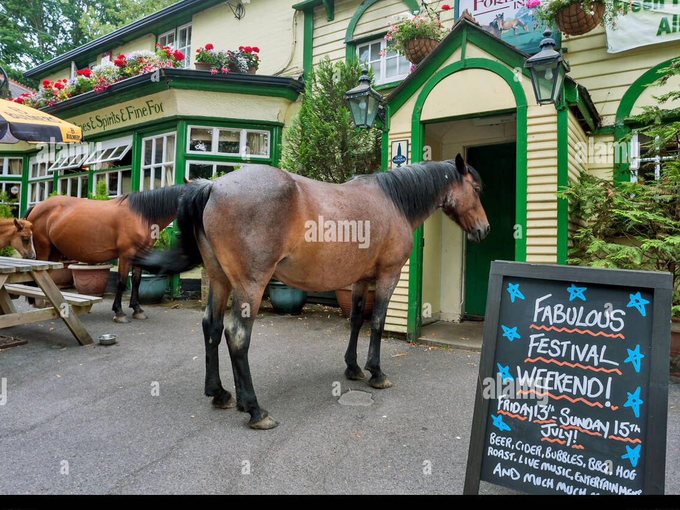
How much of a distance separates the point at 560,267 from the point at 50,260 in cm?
806

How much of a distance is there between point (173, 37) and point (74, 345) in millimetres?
9603

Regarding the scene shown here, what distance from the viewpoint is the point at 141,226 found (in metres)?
6.04

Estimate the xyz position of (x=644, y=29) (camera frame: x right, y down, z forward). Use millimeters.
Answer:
(4001, -2953, 5191)

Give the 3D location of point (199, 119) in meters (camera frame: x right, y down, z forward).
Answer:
(-2.98, -2.86, 8.26)

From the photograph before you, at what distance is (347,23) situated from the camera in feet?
27.0

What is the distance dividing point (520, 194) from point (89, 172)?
1028 cm

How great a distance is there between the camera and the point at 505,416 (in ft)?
6.43

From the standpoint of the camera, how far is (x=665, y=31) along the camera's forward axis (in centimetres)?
508

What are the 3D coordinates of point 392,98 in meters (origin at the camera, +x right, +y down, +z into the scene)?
(0.75, -2.22, 5.57)

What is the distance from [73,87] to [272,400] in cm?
1109

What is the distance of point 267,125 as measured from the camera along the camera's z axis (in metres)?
8.55

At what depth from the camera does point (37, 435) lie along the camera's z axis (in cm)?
262

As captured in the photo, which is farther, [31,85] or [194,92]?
[31,85]

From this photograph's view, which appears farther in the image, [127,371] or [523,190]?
[523,190]

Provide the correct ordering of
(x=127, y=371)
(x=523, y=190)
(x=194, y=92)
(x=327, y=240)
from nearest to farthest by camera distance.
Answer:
(x=327, y=240) → (x=127, y=371) → (x=523, y=190) → (x=194, y=92)

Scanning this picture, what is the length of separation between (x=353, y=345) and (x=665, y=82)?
5.08m

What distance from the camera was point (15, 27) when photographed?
22.2m

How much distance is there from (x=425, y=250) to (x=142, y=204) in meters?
4.37

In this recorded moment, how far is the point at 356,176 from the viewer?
377cm

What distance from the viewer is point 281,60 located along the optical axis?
360 inches

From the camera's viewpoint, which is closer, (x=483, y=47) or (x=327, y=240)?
(x=327, y=240)

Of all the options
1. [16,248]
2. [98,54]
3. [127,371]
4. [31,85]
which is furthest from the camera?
[31,85]
